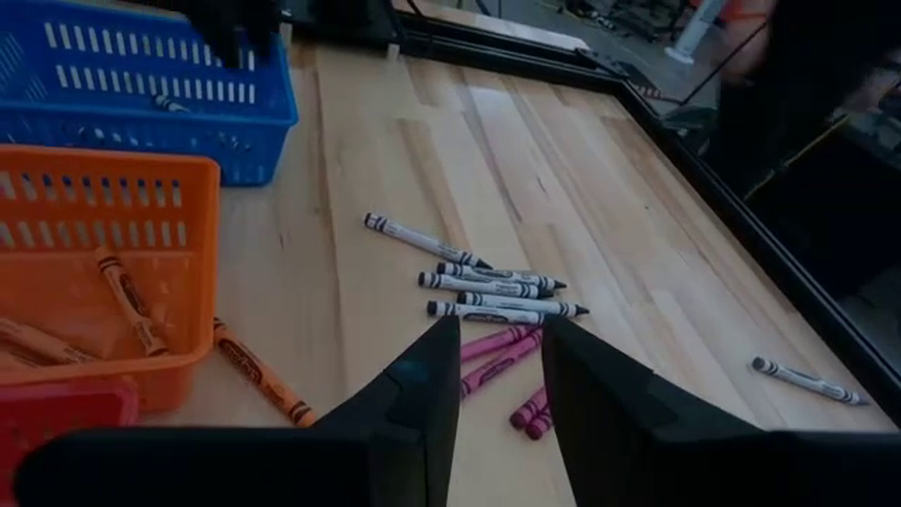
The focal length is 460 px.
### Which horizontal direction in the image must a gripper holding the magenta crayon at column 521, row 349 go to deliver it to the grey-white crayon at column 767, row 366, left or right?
Right

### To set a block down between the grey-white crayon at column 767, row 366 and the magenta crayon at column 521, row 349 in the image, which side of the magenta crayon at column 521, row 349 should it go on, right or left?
Right

